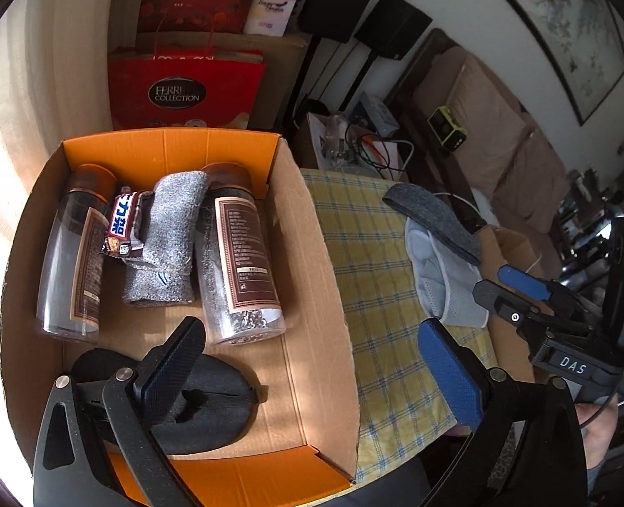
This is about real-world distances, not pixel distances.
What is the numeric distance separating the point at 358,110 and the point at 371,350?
3.289ft

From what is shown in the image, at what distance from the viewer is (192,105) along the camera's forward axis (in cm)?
40.9

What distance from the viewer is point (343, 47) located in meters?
0.695

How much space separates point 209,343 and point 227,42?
0.534 meters

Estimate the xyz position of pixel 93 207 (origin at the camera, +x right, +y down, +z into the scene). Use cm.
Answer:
(-19.2, -3.8, 16.2)

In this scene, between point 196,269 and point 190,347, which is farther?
point 196,269

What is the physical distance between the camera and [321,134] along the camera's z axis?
2.053 feet

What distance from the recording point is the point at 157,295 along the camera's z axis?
0.180 m

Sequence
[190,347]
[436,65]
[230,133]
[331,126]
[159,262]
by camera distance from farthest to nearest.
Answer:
[436,65], [331,126], [230,133], [159,262], [190,347]

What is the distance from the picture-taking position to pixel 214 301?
0.177 meters

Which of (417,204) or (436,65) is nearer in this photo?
(417,204)

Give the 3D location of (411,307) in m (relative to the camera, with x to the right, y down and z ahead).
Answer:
(0.131, 0.072, 0.317)

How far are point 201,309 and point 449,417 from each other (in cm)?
33.3

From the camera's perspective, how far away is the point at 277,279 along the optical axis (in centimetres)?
25.7

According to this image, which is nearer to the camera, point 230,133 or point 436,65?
point 230,133

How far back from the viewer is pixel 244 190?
0.223m

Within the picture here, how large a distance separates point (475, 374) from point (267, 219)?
258 millimetres

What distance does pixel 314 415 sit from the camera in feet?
0.615

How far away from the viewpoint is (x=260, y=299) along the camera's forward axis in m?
0.183

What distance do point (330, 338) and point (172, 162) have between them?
21.6 centimetres

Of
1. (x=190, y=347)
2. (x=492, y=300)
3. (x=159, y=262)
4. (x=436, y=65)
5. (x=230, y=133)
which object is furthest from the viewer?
(x=436, y=65)

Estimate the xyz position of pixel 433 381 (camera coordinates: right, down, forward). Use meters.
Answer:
(0.156, 0.167, 0.275)

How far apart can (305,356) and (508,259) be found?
2.096 feet
